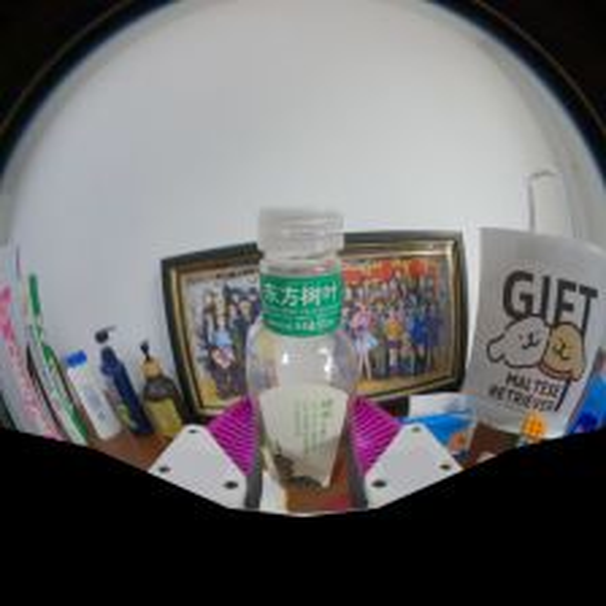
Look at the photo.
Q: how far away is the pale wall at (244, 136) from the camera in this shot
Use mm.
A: Measured from the camera, the pale wall at (244, 136) is 405 millimetres away.
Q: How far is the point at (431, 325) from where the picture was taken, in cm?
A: In this image, the depth of the point at (431, 325) is roughly 42.3 centimetres.
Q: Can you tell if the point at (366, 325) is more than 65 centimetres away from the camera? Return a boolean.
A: False
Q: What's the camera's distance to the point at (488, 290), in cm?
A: Looking through the camera, the point at (488, 290) is about 29.0 centimetres away.
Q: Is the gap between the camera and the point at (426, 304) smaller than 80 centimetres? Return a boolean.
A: True
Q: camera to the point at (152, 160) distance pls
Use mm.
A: The distance between the lens and the point at (152, 160) is 398 millimetres.
